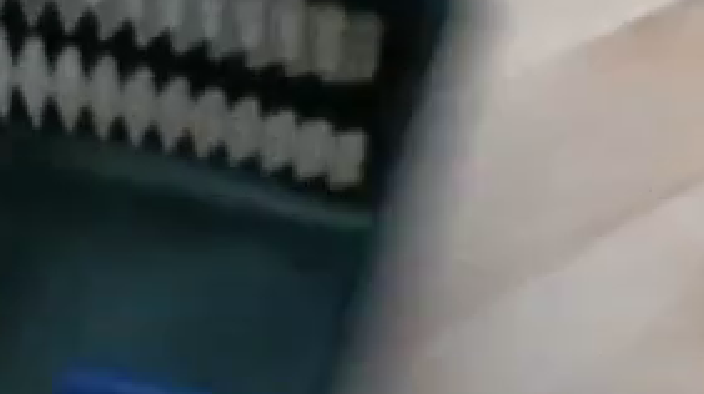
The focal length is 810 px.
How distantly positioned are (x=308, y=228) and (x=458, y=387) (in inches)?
1.77

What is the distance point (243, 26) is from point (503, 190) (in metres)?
0.06

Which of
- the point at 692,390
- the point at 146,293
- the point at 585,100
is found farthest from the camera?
the point at 585,100

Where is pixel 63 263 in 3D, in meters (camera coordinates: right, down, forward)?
(-0.054, 0.013, 0.166)

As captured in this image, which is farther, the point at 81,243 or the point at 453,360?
the point at 81,243

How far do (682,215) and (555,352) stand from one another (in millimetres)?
44

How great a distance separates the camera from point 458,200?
169 mm

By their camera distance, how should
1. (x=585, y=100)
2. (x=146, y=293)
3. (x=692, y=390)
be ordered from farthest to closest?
(x=585, y=100), (x=146, y=293), (x=692, y=390)

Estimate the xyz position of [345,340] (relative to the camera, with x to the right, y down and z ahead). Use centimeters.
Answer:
(-0.1, 2.6, 14.9)

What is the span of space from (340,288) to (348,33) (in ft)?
0.16

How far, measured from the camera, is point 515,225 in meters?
0.17

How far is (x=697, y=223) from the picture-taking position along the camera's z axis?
162 millimetres

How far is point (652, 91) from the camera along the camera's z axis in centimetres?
18.5

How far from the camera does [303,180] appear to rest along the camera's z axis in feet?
0.54

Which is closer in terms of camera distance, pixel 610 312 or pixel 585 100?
pixel 610 312

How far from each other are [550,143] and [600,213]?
21 mm

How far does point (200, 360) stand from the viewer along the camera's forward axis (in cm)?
15.1

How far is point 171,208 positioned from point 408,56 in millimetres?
64

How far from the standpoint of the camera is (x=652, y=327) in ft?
0.49

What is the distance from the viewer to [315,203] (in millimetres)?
168

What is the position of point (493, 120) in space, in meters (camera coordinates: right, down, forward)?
(0.032, -0.017, 0.182)

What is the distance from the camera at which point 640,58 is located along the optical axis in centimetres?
19.1

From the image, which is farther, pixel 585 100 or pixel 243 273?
pixel 585 100
